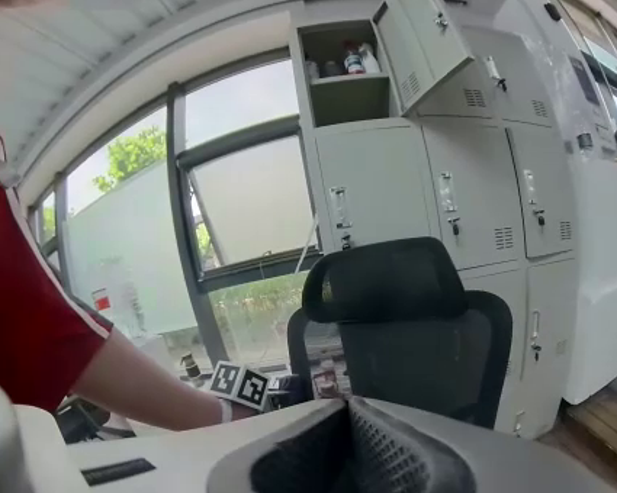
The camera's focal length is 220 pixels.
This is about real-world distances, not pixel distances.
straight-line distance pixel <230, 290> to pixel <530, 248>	1.6m
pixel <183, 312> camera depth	1.5m
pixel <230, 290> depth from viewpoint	1.4m
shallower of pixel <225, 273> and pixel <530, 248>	Pixel <530, 248>
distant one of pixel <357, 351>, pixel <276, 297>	Pixel <276, 297>
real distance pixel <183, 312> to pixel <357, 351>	1.4m
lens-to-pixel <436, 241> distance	0.4m
